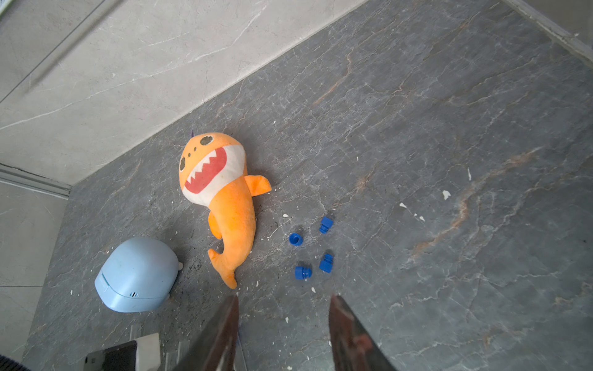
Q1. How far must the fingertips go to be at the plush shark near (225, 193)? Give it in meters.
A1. Approx. 0.226 m

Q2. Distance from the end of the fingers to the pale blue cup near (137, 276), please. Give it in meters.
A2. Approx. 0.304 m

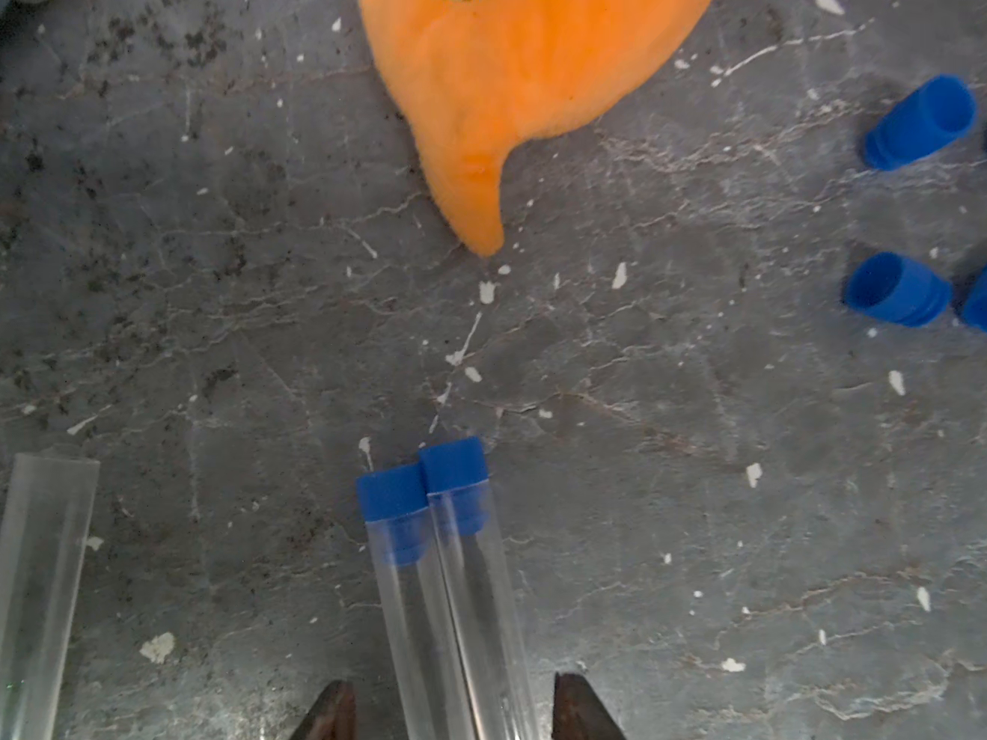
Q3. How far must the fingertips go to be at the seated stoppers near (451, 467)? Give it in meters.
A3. Approx. 0.047 m

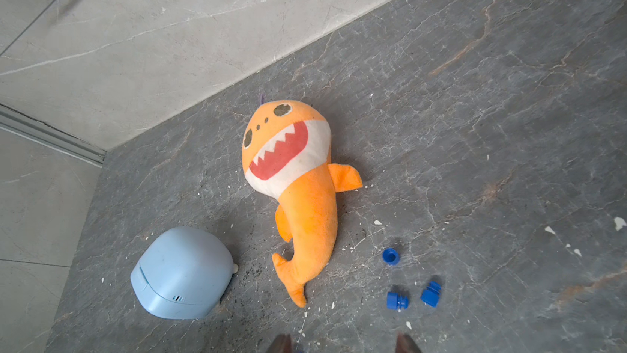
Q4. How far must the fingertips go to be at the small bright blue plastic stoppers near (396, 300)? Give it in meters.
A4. Approx. 0.166 m

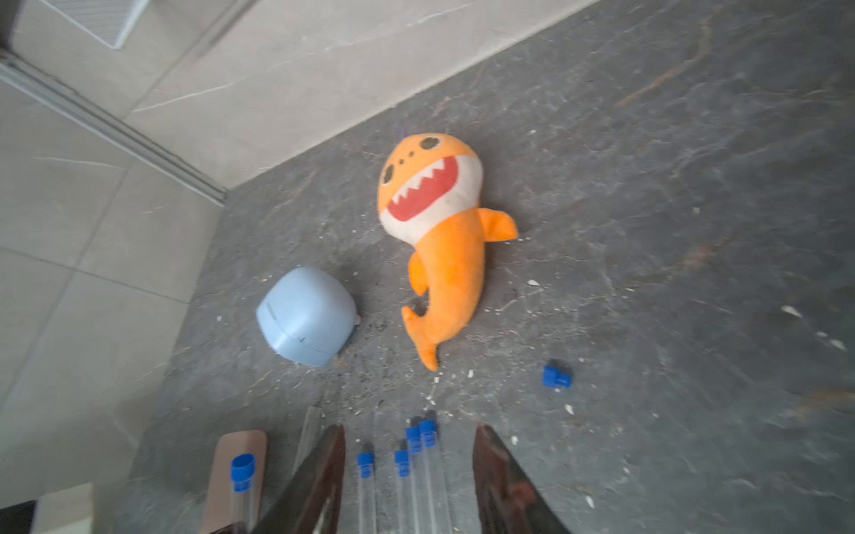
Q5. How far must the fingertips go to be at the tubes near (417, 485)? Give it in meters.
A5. Approx. 0.228 m

